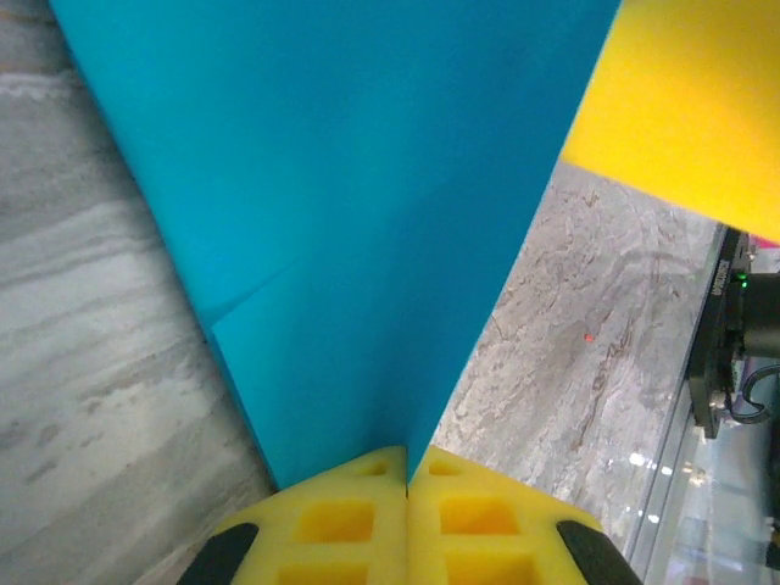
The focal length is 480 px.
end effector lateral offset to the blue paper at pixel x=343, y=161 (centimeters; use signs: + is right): -1
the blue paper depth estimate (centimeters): 8
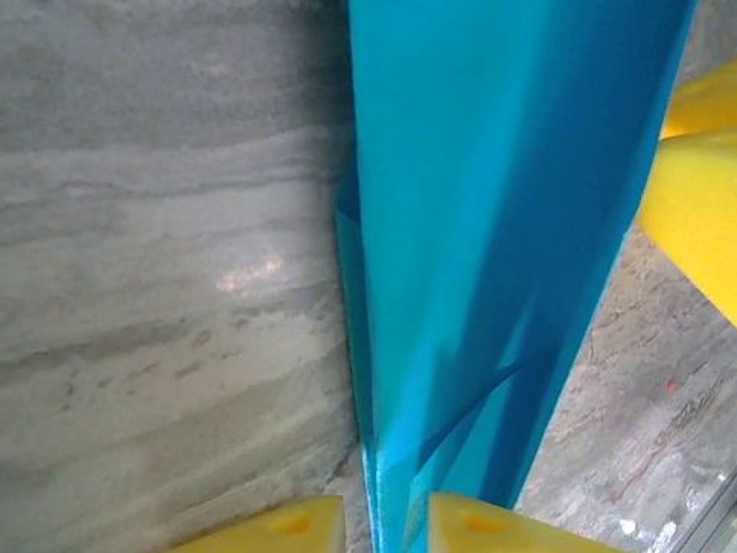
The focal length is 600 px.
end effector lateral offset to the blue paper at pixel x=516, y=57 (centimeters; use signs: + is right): +2
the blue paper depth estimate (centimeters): 9
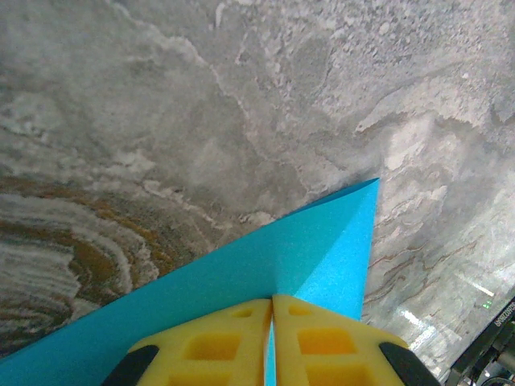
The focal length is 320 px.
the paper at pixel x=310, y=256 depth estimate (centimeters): 9
